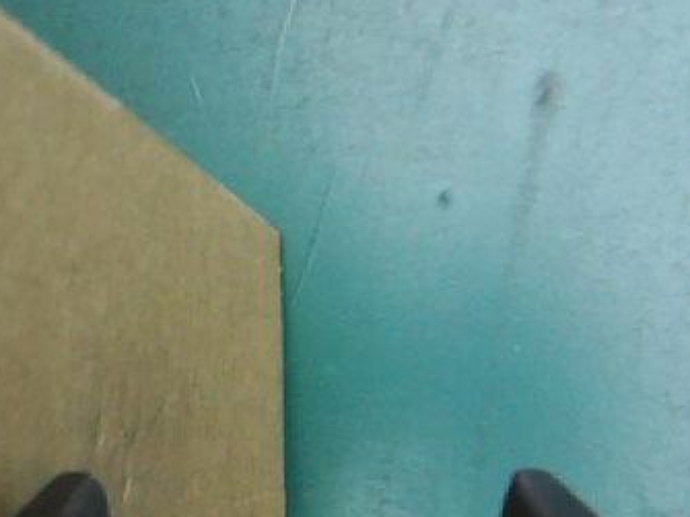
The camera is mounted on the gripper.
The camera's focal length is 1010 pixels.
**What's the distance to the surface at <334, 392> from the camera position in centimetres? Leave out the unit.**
27.7

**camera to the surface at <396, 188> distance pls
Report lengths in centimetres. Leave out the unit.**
27.6

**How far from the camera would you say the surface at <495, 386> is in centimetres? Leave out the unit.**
27.2

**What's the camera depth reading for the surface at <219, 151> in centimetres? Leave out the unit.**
28.3

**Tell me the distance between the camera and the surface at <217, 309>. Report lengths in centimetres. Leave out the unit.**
21.1

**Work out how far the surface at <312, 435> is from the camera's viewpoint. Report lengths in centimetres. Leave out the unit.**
27.8

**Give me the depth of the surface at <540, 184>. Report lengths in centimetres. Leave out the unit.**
27.1

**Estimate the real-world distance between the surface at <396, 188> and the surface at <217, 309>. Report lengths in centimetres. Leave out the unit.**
8.2

